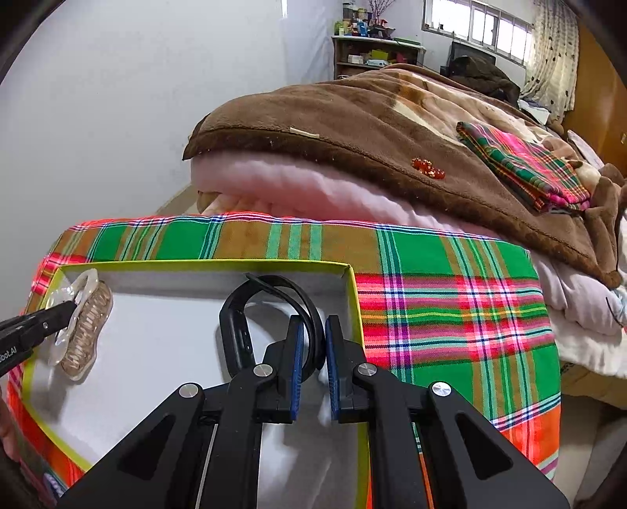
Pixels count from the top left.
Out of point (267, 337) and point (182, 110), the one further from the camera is point (182, 110).
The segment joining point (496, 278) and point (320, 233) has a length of 6 inches.
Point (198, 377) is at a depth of 5 inches.
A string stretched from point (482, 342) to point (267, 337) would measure 6 inches.
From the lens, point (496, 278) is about 6 inches away.
